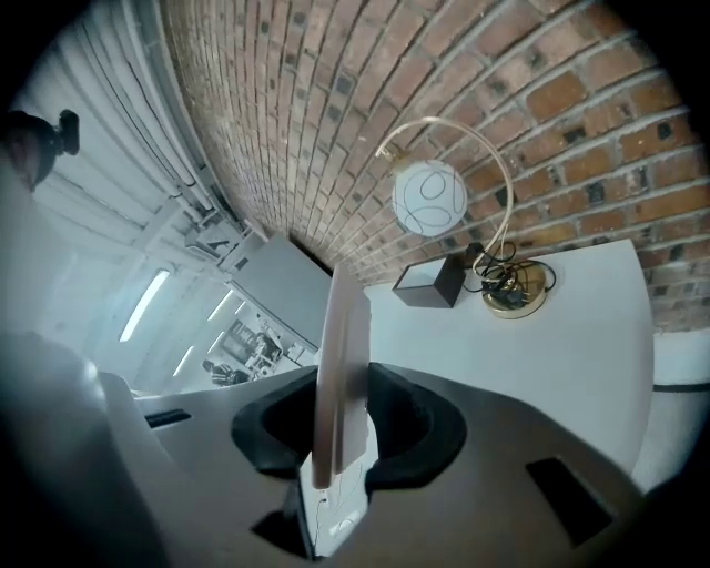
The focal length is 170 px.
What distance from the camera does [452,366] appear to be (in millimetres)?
314

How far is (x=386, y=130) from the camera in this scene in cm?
29.5

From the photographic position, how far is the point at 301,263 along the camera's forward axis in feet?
3.996

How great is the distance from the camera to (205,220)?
1605 mm

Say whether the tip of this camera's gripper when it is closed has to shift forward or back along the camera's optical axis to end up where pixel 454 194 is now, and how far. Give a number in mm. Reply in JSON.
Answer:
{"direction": "forward", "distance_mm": 110}

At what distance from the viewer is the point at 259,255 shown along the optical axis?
3.666 ft

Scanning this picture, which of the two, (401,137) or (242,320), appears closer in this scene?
(401,137)

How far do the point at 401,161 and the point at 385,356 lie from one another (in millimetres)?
524

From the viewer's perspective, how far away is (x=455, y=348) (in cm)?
33.8

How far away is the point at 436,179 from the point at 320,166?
1.476ft

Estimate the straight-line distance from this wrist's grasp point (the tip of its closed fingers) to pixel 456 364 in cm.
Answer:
33.5

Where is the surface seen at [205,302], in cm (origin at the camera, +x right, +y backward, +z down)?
(-397.0, -367.0, 57.5)

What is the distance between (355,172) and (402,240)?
0.905 ft

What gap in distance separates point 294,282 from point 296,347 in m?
1.843

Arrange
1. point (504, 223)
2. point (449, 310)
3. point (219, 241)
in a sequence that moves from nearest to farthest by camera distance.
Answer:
1. point (504, 223)
2. point (449, 310)
3. point (219, 241)

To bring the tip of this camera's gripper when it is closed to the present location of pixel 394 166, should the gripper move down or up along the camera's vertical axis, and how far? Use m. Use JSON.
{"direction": "up", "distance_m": 0.253}

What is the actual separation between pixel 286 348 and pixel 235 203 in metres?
2.240

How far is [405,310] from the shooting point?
1.995 feet

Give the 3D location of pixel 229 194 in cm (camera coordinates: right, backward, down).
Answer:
(-137.6, -149.9, -96.4)

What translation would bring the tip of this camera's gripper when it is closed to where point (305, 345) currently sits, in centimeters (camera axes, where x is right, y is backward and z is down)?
(-34.0, -106.2, 42.3)

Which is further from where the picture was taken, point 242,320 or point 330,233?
point 242,320

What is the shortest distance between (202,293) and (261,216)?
126.43 inches

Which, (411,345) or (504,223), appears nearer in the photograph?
(504,223)

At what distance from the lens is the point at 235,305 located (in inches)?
167.76

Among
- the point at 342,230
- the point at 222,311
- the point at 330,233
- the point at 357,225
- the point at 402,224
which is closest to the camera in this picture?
the point at 402,224

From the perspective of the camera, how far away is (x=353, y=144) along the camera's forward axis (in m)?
0.373

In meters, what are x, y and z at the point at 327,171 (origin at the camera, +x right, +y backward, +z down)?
(-0.084, -0.509, -0.374)
